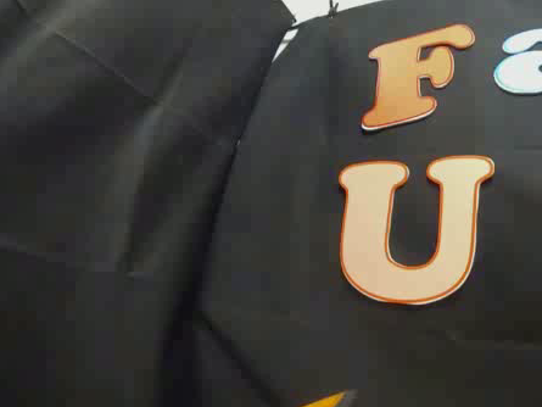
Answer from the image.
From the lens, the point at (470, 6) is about 0.77 meters away.
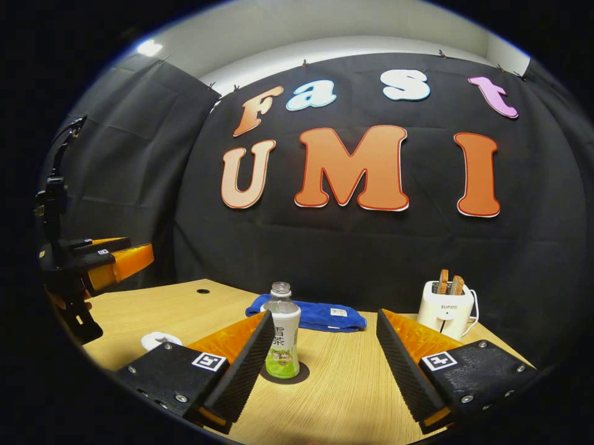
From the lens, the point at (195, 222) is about 0.91 meters away.
